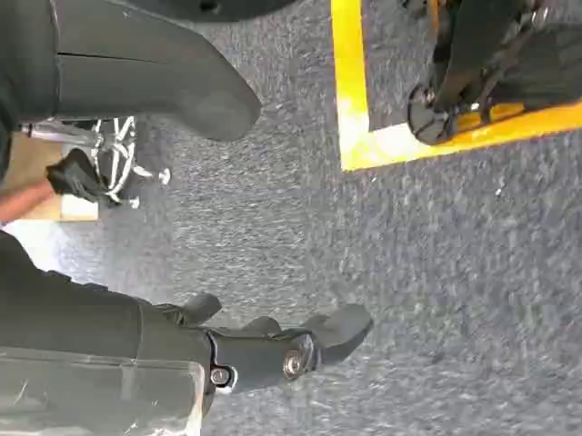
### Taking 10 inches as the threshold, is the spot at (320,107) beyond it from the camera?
Yep.

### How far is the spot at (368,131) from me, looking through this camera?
27.0 inches.

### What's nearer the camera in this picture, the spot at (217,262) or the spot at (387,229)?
The spot at (387,229).

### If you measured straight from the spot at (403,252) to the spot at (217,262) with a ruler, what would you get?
18.3 inches.

